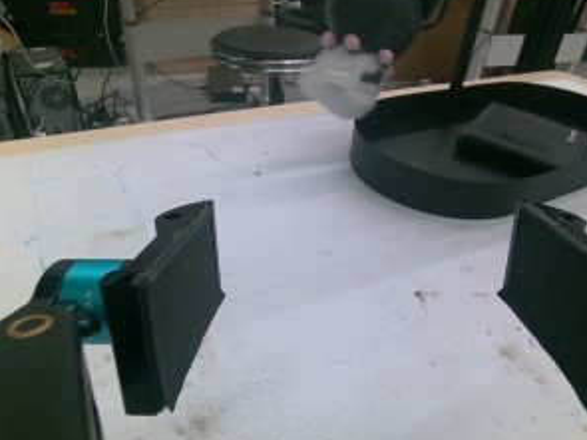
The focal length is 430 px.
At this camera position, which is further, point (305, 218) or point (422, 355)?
point (305, 218)

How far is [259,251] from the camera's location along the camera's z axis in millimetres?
254

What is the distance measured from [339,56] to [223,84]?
2.019m

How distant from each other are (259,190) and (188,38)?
5.352 ft

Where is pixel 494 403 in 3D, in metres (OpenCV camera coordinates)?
(0.086, 0.078, 0.177)

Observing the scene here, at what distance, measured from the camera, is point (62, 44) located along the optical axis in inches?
93.45

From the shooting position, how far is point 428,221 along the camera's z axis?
0.937ft

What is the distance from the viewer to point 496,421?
0.170m

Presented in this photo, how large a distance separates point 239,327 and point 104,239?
0.348ft

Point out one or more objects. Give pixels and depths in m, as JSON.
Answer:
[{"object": "tray", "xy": [418, 190], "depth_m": 0.286}]

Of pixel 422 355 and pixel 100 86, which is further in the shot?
pixel 100 86

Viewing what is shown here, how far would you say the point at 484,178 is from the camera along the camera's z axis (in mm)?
339

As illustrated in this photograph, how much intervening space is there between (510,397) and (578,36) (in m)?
2.625

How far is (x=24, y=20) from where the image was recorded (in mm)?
2308

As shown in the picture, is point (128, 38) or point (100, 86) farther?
point (100, 86)

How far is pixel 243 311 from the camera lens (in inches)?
8.54

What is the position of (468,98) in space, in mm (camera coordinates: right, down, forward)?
(181, -126, 436)

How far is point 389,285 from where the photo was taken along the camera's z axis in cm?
23.4
